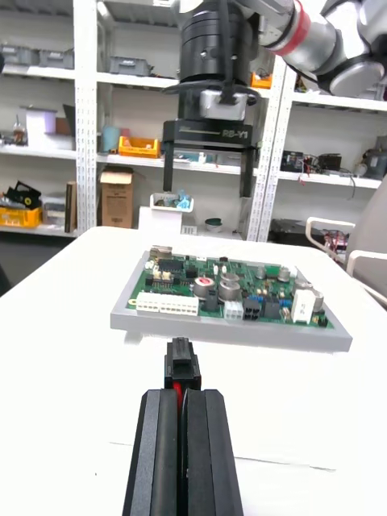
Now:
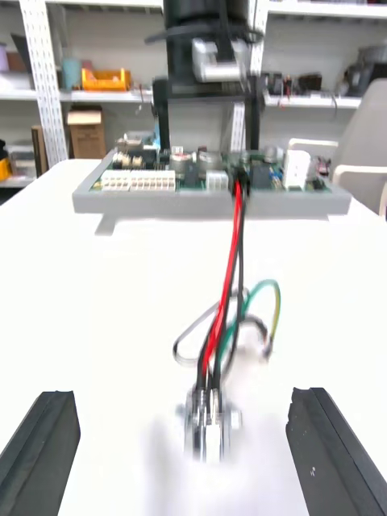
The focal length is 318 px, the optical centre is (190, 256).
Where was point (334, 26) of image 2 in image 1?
[353, 115]
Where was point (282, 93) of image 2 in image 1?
[303, 170]
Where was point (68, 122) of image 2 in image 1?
[101, 180]
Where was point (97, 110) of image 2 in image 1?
[128, 172]
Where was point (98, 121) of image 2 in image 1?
[128, 182]
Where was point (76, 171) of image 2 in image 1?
[103, 237]
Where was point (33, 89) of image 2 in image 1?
[74, 150]
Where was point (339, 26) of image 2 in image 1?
[358, 116]
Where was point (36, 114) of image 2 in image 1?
[73, 170]
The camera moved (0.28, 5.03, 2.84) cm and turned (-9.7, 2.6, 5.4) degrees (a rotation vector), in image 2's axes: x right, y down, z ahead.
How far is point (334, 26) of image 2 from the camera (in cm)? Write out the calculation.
Same point in image 1: (353, 115)
Lens distortion: too large to triangulate
Depth by eye ≈ 238.8 cm
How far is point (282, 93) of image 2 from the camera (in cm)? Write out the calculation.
Same point in image 1: (303, 170)
Lens distortion: small
With the camera's turn undone = (303, 170) rotated by (9.7, -2.6, -5.4) degrees = (282, 100)
Parallax in y = 100 − 93 = 7 px, too small to triangulate
Depth by eye ≈ 234.1 cm
